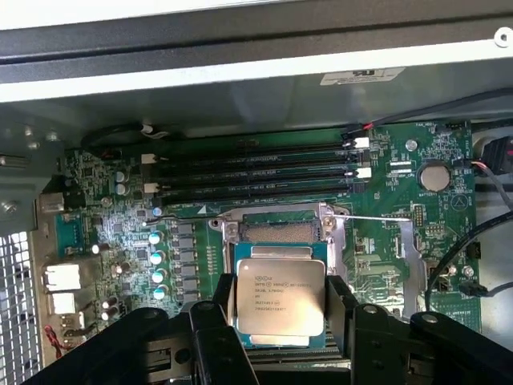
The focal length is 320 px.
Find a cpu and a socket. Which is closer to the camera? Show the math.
Cpu: pixel (278, 298), depth ~ 14.1 cm
Socket: pixel (280, 233), depth ~ 22.8 cm
Comparison: 14.1 < 22.8
Closer to the camera: cpu
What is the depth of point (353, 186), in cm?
21.6
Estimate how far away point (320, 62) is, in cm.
8.1
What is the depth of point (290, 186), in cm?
23.2
